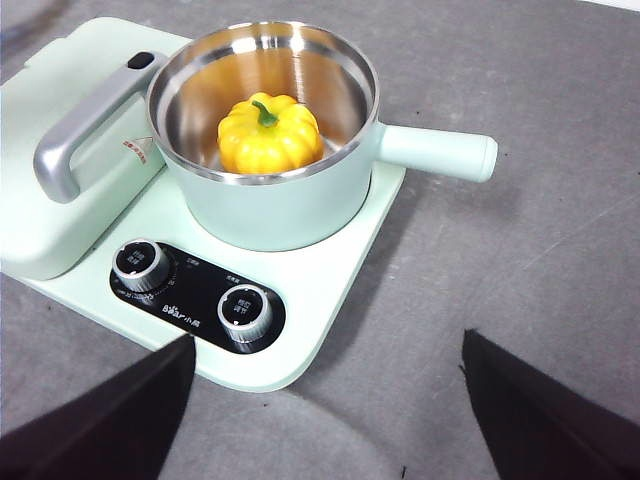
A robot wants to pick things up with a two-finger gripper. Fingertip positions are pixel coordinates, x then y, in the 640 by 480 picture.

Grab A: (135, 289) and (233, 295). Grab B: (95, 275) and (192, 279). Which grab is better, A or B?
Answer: B

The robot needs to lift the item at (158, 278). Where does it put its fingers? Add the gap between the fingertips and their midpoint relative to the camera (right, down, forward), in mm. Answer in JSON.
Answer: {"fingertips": [[110, 251], [181, 290]], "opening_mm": 65, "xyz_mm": [-130, 23, 320]}

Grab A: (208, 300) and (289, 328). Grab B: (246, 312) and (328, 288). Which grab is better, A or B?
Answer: A

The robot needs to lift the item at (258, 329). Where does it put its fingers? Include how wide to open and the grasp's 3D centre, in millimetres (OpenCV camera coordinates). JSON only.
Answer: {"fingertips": [[189, 321], [306, 314]], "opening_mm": 78, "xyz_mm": [-53, 53, 300]}

